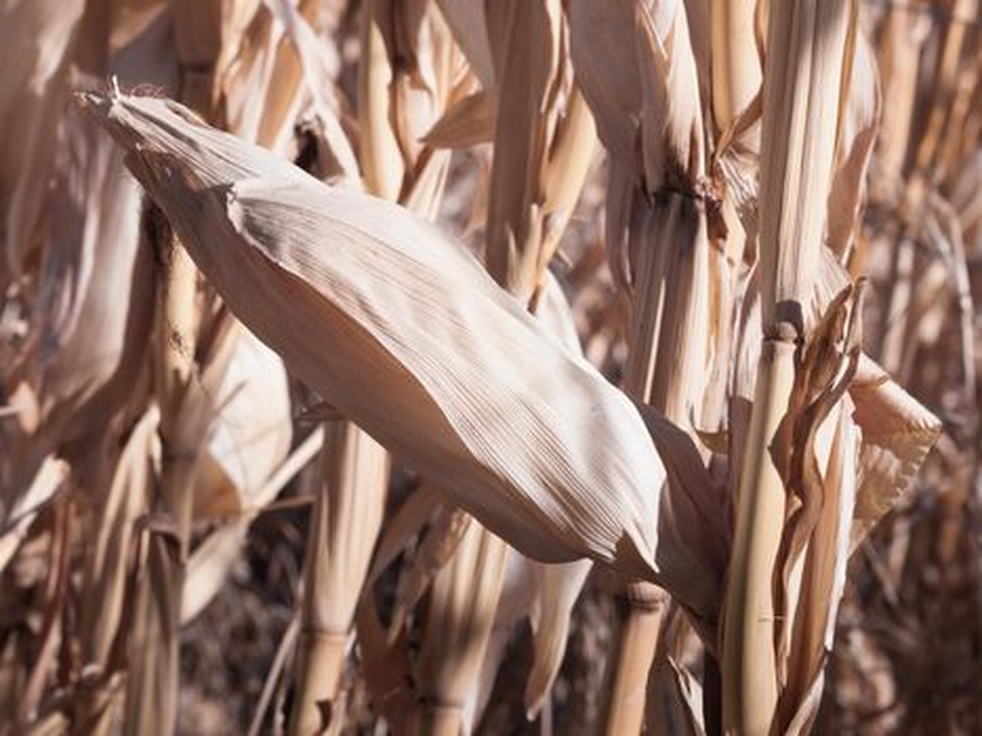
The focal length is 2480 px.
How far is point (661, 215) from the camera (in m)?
0.869
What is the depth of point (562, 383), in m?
0.812
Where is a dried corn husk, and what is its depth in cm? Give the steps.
Position in the image: (404, 362)
Edge pixels: (89, 97), (703, 602)
Size in pixels = √((703 − 89)² + (602 − 97)²) = 795 px
Real size ≈ 26.0 cm
Depth = focal length × real size ÷ size in pixels = 2480 × 26.0 ÷ 795 = 81.1 cm
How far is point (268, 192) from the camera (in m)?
0.810
